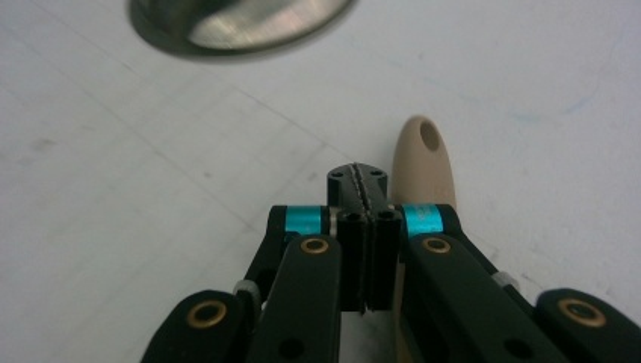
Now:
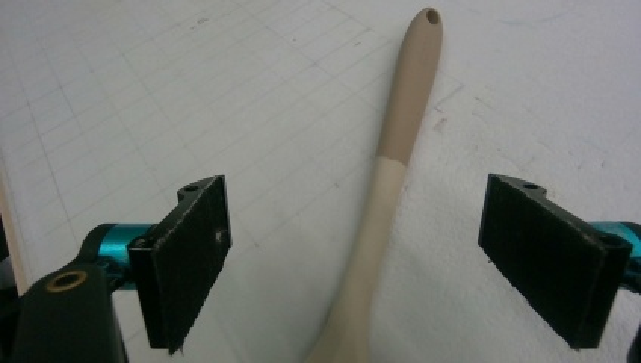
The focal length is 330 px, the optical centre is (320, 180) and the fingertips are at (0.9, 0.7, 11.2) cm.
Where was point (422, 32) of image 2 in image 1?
[423, 165]
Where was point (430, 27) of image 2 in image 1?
[431, 158]
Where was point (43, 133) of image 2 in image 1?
out of view
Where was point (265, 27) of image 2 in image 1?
[154, 153]
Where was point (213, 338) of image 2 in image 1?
out of view
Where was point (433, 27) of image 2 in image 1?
[435, 157]
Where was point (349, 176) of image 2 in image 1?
out of view
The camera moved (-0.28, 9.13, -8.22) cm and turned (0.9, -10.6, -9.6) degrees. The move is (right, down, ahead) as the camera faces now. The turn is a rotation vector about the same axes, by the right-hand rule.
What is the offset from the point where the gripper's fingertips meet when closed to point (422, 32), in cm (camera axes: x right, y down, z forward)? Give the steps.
In image 1: (423, 165)
Lens distortion: small
Without the rotation = (423, 165) rotated by (-0.9, 10.6, 9.6) degrees = (495, 193)
Parallax in y = 193 − 32 = 161 px
Pixels from centre = 193 − 180 = 13 px
Depth = (focal length × move down − pixels from centre × move ahead) ÷ parallax = (330 × 9.13 − 13 × (-8.22)) ÷ 161 = (3012.9 − (-106.86)) ÷ 161 = 3119.76 ÷ 161 = 19.4 cm
Right of the camera = (x − centre x) × depth ÷ focal length = (422 − 320) × 19.4 ÷ 330 = 6.0 cm
Down from the camera = (y − centre y) × depth ÷ focal length = (32 − 180) × 19.4 ÷ 330 = -8.7 cm
From the fingertips = (right, down, depth) − fingertips = (6.0, -8.7, 19.4) − (0.9, 0.7, 11.2) = (5.1, -9.4, 8.2) cm
Would the fingertips close on that exact spot? no
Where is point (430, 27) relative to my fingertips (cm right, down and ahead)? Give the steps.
In image 1: (431, 158)
Lens distortion: small
Without the rotation = (431, 158) rotated by (-0.9, 10.6, 9.6) degrees = (506, 187)
Parallax in y = 187 − 27 = 160 px
Pixels from centre = 187 − 180 = 7 px
Depth = (focal length × move down − pixels from centre × move ahead) ÷ parallax = (330 × 9.13 − 7 × (-8.22)) ÷ 160 = (3012.9 − (-57.54)) ÷ 160 = 3070.44 ÷ 160 = 19.2 cm
Right of the camera = (x − centre x) × depth ÷ focal length = (430 − 320) × 19.2 ÷ 330 = 6.4 cm
Down from the camera = (y − centre y) × depth ÷ focal length = (27 − 180) × 19.2 ÷ 330 = -8.9 cm
From the fingertips = (right, down, depth) − fingertips = (6.4, -8.9, 19.2) − (0.9, 0.7, 11.2) = (5.5, -9.6, 8.0) cm
Would the fingertips close on that exact spot? no
